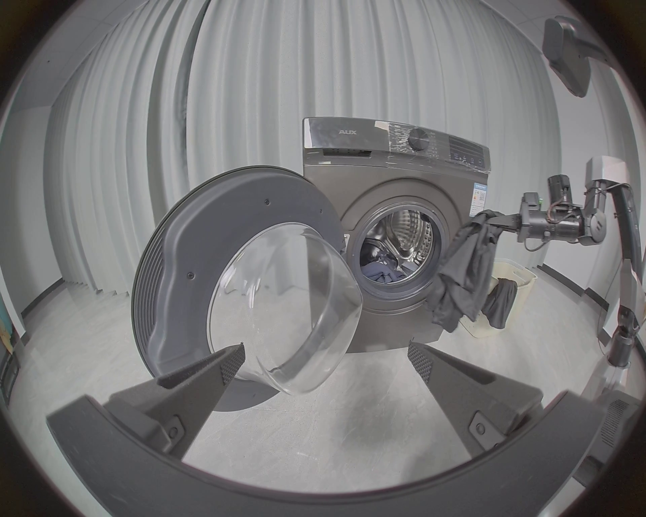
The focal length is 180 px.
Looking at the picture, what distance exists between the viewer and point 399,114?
73.5 cm

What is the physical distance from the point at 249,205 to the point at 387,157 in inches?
14.42

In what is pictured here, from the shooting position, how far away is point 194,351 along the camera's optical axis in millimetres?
164

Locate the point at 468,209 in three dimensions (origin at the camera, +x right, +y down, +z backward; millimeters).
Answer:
(462, -152, -441)

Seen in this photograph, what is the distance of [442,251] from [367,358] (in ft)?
1.692

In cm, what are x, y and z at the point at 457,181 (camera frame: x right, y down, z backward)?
(39.5, -22.0, -40.7)

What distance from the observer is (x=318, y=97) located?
69.4cm

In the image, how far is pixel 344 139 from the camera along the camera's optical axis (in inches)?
14.45

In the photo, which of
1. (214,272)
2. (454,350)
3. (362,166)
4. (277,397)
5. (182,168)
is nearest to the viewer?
(214,272)

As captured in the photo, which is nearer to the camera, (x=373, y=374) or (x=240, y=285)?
(x=240, y=285)

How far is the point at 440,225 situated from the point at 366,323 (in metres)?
0.416

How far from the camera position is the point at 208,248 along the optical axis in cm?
16.6

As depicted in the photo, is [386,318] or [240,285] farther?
[386,318]

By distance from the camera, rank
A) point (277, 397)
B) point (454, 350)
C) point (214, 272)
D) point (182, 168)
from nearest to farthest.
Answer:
point (214, 272) < point (277, 397) < point (454, 350) < point (182, 168)

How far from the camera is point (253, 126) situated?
731mm

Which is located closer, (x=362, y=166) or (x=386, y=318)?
(x=362, y=166)

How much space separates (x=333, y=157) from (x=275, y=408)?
788 millimetres

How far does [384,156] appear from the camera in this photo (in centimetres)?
38.5

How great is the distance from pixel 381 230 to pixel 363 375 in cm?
61.5

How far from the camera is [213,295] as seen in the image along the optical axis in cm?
18.1

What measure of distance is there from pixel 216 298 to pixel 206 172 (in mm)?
961

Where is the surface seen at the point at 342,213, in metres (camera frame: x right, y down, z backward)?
(0.052, -0.115, -0.453)

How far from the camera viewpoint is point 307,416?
449 mm
